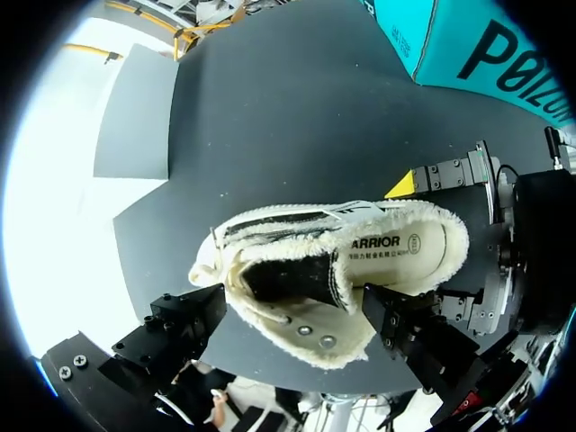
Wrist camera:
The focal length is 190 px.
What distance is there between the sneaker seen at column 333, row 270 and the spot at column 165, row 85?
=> 42.1 cm.
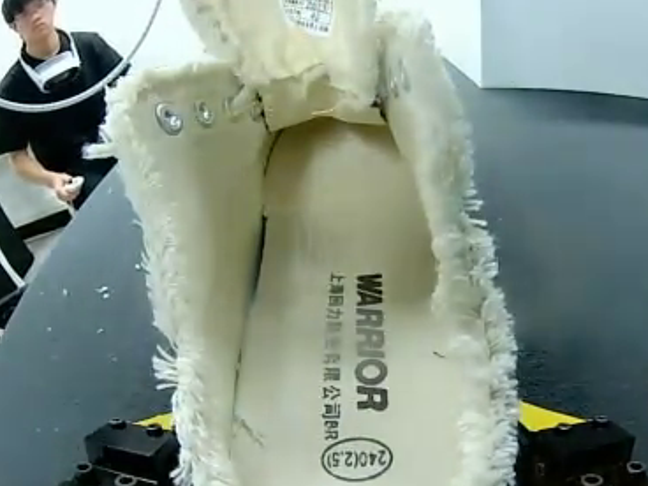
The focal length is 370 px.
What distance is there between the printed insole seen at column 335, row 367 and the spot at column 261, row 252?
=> 5.1 cm.
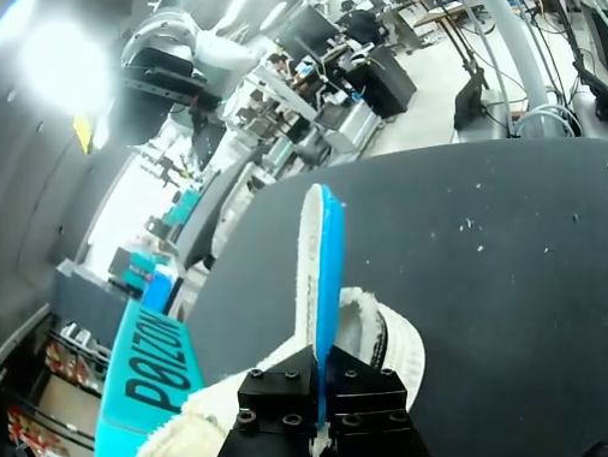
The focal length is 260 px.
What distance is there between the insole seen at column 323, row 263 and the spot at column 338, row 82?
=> 235.0 cm.
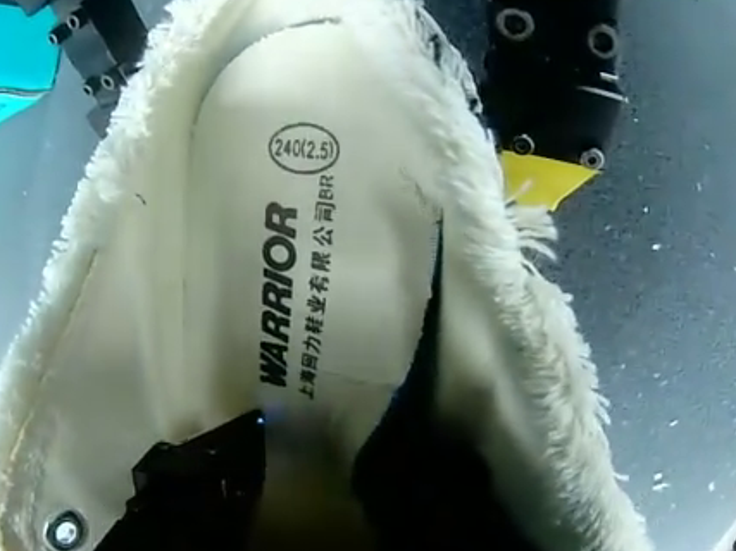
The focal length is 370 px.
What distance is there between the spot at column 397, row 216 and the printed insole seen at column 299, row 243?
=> 2.1 cm.
